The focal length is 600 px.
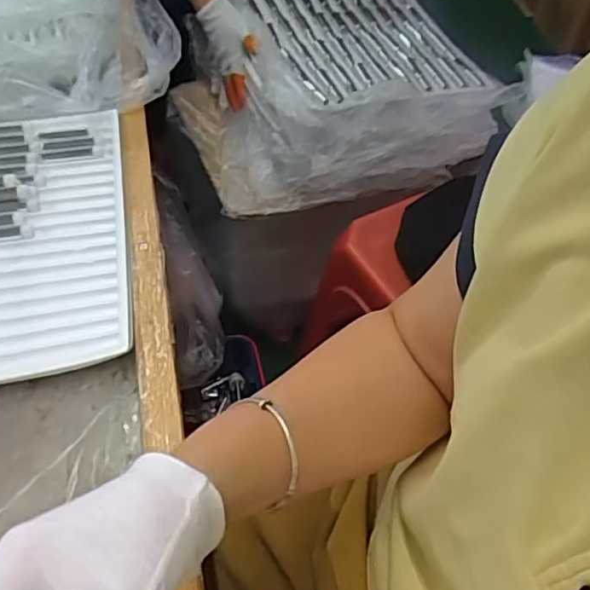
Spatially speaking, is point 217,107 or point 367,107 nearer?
point 367,107

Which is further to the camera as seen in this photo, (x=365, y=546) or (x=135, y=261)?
(x=135, y=261)

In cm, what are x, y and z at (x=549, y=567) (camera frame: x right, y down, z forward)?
(9.8, 10.4, 23.5)

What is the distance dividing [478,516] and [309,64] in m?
0.762

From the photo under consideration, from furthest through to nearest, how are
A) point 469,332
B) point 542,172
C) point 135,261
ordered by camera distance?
point 135,261 > point 469,332 > point 542,172

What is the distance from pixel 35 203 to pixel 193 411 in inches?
27.40

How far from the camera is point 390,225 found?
0.838 m

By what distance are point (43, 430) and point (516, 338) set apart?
13.87 inches

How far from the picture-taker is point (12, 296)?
503 millimetres

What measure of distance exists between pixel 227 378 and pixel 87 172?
2.294 feet

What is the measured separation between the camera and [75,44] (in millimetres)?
655

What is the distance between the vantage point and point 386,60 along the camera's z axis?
0.942 m

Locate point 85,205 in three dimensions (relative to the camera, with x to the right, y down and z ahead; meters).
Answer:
(-0.203, -0.087, 0.575)

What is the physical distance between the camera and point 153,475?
10.58 inches

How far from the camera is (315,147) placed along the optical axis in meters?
0.825

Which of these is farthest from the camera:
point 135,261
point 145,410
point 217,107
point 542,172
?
point 217,107

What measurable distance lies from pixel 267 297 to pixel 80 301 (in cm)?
62.9

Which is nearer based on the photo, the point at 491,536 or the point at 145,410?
the point at 491,536

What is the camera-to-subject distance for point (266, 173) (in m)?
0.905

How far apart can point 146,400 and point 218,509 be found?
0.186m

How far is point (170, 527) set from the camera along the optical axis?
0.254 metres

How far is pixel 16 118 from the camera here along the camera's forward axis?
633mm

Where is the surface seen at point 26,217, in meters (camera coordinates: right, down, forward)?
(-0.250, -0.072, 0.551)
